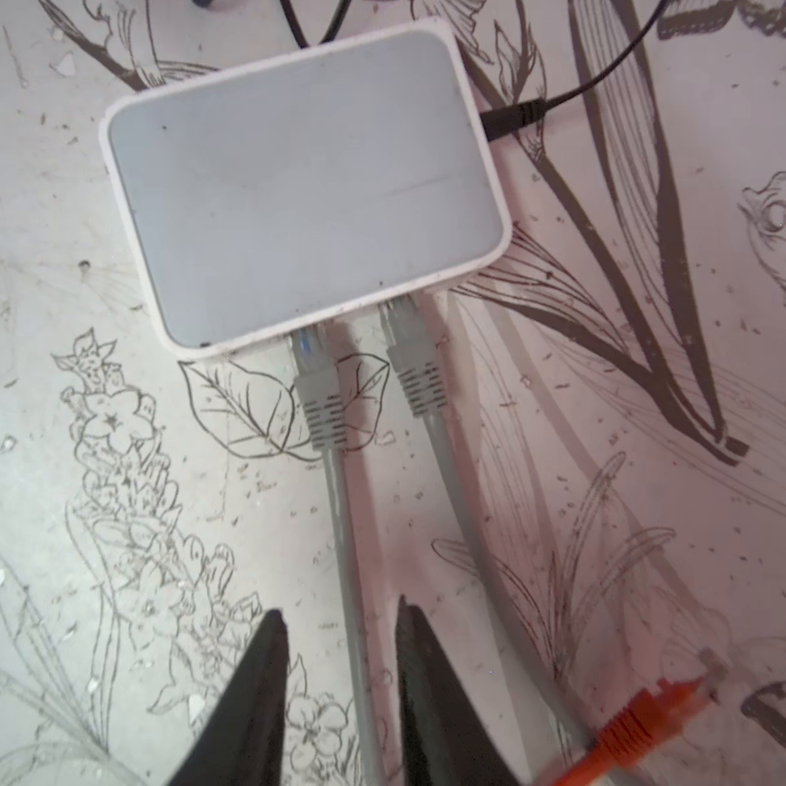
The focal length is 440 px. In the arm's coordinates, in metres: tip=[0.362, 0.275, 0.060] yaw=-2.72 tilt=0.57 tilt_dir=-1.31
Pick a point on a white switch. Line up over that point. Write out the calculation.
White switch: pixel (302, 184)
Going straight down, the gripper lands at: (321, 567)
Offset right in the picture ≈ -0.008 m
Offset up in the picture ≈ 0.104 m
Picture right, in the arm's axes = (cos(yaw), sin(yaw)) = (cos(-2.72), sin(-2.72)) = (-0.912, -0.409)
Picture up, in the arm's axes = (-sin(yaw), cos(yaw)) = (0.409, -0.912)
Move = offset right × picture right + offset up × picture up = -0.008 × (-0.912, -0.409) + 0.104 × (0.409, -0.912) = (0.050, -0.092) m
Goal = tip + move = (0.362, 0.275) + (0.050, -0.092) = (0.412, 0.183) m
Length of the move = √(0.050² + (-0.092)²) = 0.105 m
Lined up to begin with (within 0.02 m)? 0.105 ≥ 0.02, so no
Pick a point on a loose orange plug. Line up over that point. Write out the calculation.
Loose orange plug: pixel (655, 714)
Going straight down, the gripper lands at: (321, 567)
Offset right in the picture ≈ 0.099 m
Offset up in the picture ≈ -0.039 m
Picture right, in the arm's axes = (cos(yaw), sin(yaw)) = (cos(-2.72), sin(-2.72)) = (-0.912, -0.409)
Picture up, in the arm's axes = (-sin(yaw), cos(yaw)) = (0.409, -0.912)
Move = offset right × picture right + offset up × picture up = 0.099 × (-0.912, -0.409) + (-0.039) × (0.409, -0.912) = (-0.106, -0.005) m
Goal = tip + move = (0.362, 0.275) + (-0.106, -0.005) = (0.256, 0.270) m
Length of the move = √((-0.106)² + (-0.005)²) = 0.106 m
Lined up to begin with (within 0.02 m)? 0.106 ≥ 0.02, so no
